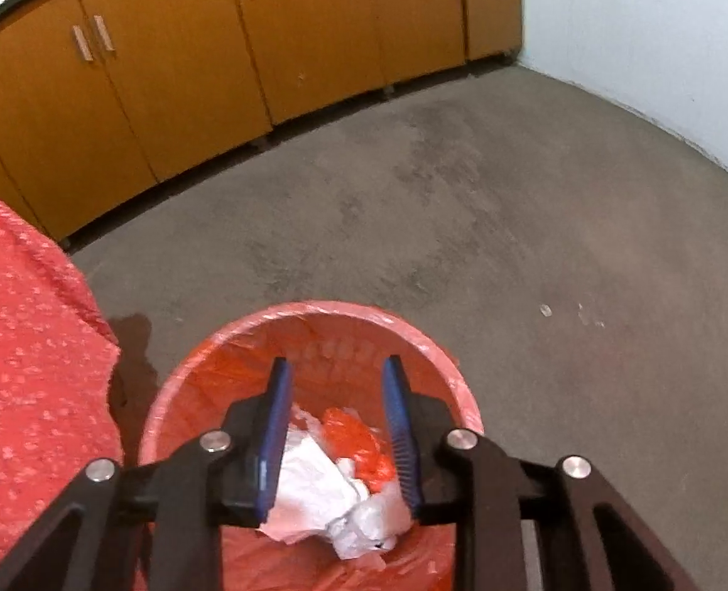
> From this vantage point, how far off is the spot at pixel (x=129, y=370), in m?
It's roughly 0.668 m from the lens.
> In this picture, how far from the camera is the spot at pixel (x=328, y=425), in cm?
39.5 cm.
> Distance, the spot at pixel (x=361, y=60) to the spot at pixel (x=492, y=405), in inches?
My estimate is 41.9 in.
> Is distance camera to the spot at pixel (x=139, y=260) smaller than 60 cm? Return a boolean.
False
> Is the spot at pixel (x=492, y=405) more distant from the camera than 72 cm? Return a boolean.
False
